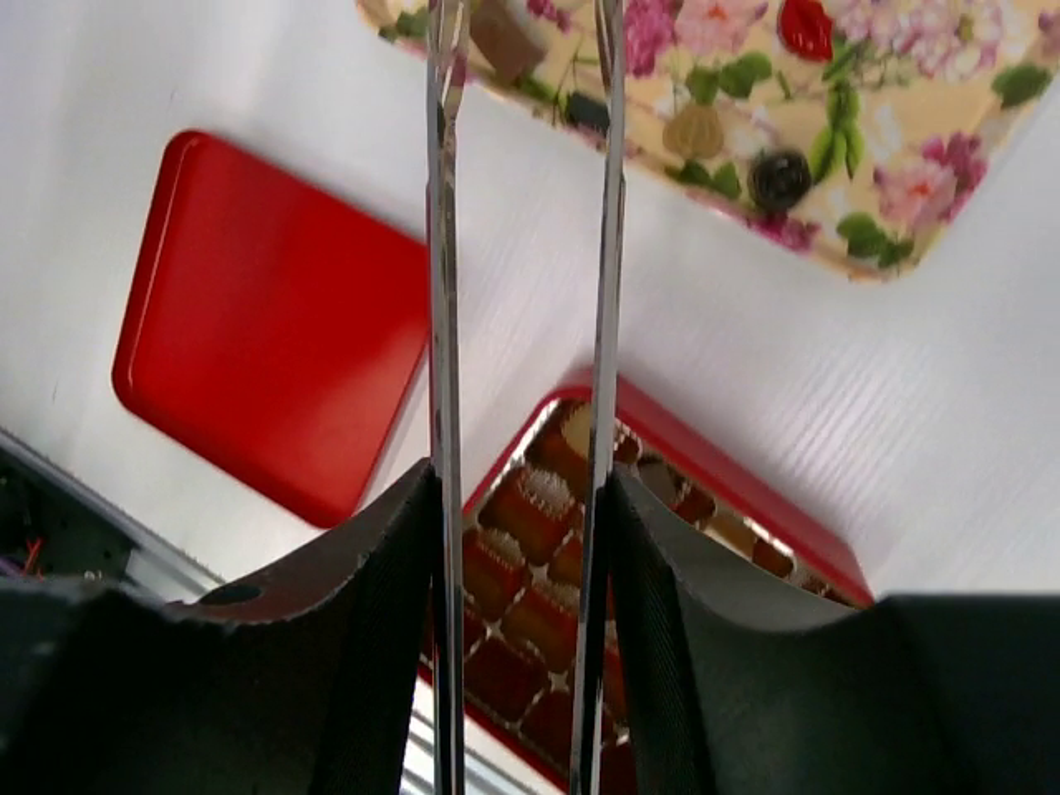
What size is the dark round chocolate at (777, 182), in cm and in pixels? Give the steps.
Physical size ≈ 2.5 cm
Opposite edges: (751, 189), (810, 174)
Size in pixels = √((810 − 751)² + (189 − 174)²) = 61 px
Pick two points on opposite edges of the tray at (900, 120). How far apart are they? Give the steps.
Physical size ≈ 15.3 cm
Opposite edges: (628, 139), (1004, 139)
Size in pixels = 1004 − 628 = 376 px
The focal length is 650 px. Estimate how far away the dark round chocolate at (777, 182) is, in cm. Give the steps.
Depth = focal length × physical size ÷ size in pixels = 650 × 2.5 ÷ 61 = 26.6 cm
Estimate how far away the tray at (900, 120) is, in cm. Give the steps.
Depth = focal length × physical size ÷ size in pixels = 650 × 15.3 ÷ 376 = 26.4 cm
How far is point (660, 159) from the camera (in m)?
0.303
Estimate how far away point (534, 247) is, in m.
0.332
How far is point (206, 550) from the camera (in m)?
0.435
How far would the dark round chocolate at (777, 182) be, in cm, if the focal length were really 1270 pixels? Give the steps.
Depth = focal length × physical size ÷ size in pixels = 1270 × 2.5 ÷ 61 = 52.0 cm
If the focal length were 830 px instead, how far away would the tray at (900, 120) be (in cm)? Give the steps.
Depth = focal length × physical size ÷ size in pixels = 830 × 15.3 ÷ 376 = 33.8 cm
